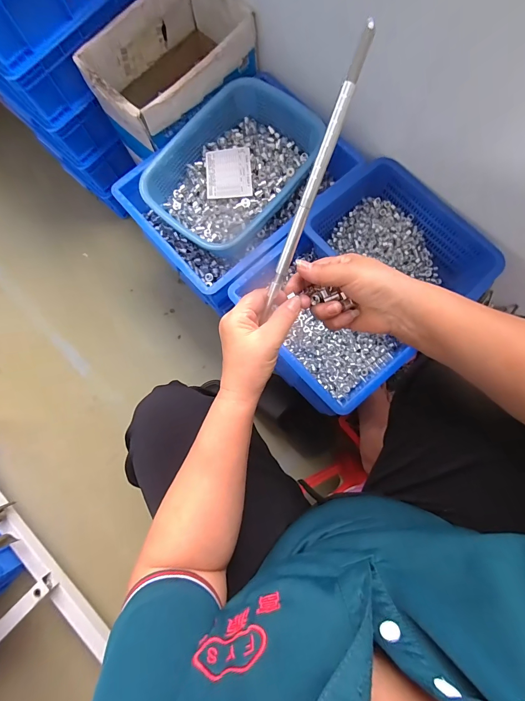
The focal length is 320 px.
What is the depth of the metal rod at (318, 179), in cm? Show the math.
Edge pixels: (373, 18), (266, 314)
True span ≈ 28.0 cm
Apparent span = sqrt((373 - 266)^2 + (314 - 18)^2) = 315 px
Depth = focal length * true span / apparent span = 320 * 28.0 / 315 = 28.4 cm
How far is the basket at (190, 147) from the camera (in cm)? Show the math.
Edge pixels: (291, 97), (177, 233)
True span ≈ 36.3 cm
Apparent span = sqrt((291 - 177)^2 + (233 - 97)^2) = 177 px
Depth = focal length * true span / apparent span = 320 * 36.3 / 177 = 65.6 cm
